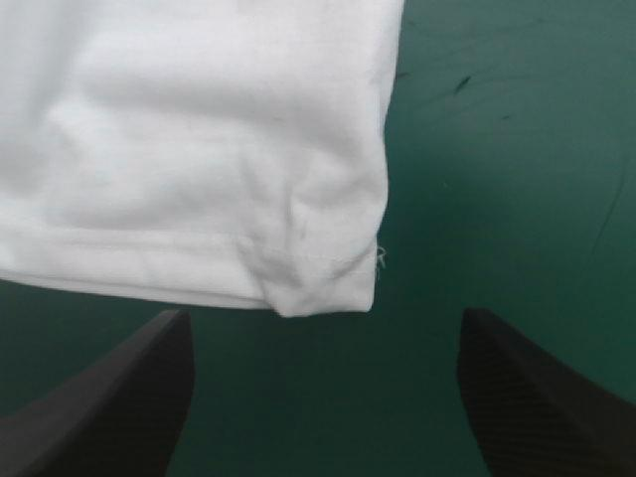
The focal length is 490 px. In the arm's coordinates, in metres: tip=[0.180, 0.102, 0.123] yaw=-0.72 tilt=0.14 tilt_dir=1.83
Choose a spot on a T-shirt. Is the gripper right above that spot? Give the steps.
T-shirt: pixel (200, 149)
Going straight down, the gripper lands at: (337, 271)
Gap right in the picture ≈ -0.046 m
Gap up in the picture ≈ 0.040 m
Picture right, in the arm's axes = (cos(yaw), sin(yaw)) = (cos(-0.72), sin(-0.72)) = (0.752, -0.659)
Picture up, in the arm's axes = (-sin(yaw), cos(yaw)) = (0.659, 0.752)
Move = gap right × picture right + gap up × picture up = -0.046 × (0.752, -0.659) + 0.040 × (0.659, 0.752) = (-0.008, 0.060) m
New position = tip + move = (0.180, 0.102) + (-0.008, 0.060) = (0.172, 0.162) m
Length of the move = √((-0.008)² + 0.060²) = 0.061 m
Lined up (within 0.02 m)? 0.061 ≥ 0.02, so no
